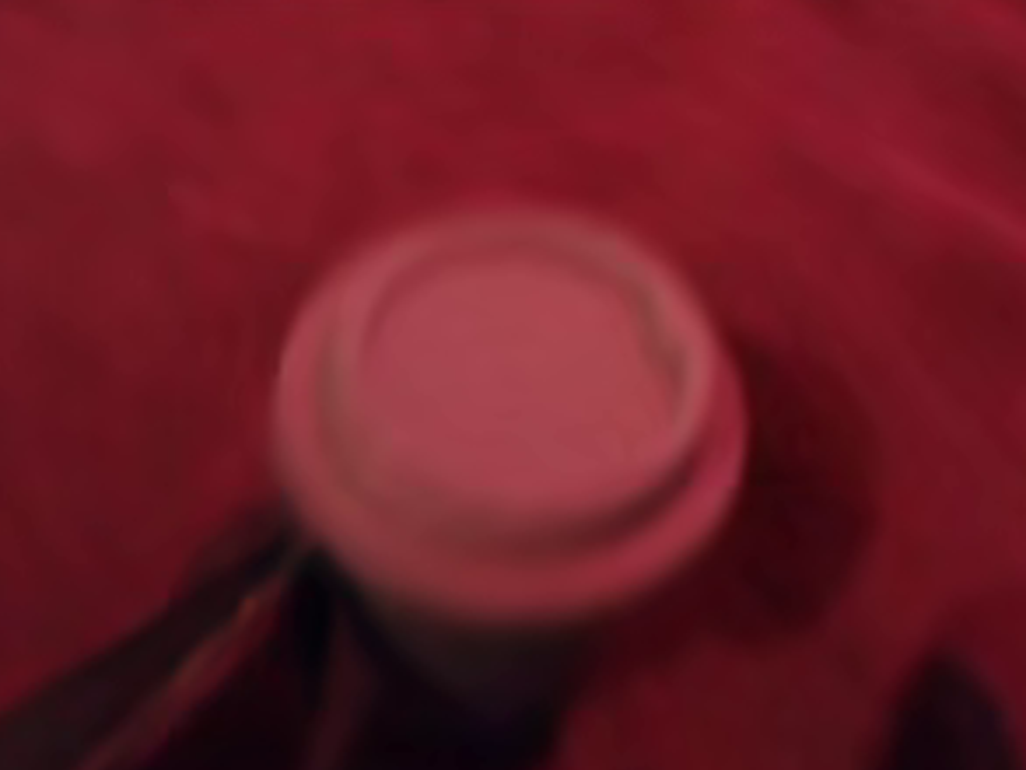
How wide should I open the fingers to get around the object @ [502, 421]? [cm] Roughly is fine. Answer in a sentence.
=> The span of the object @ [502, 421] from edge to edge is 3 cm.
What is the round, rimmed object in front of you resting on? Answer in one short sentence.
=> The round, rimmed object is resting on a red surface.
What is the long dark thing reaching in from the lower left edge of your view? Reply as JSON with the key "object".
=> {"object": "gripper finger"}
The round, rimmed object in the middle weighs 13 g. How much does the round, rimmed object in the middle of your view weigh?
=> 13 g
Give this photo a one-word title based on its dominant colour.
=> Red
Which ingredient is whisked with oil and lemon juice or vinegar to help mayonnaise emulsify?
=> Egg yolk
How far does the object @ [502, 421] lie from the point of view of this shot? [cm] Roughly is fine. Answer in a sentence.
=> The distance from the camera to the object @ [502, 421] is 11 cm.
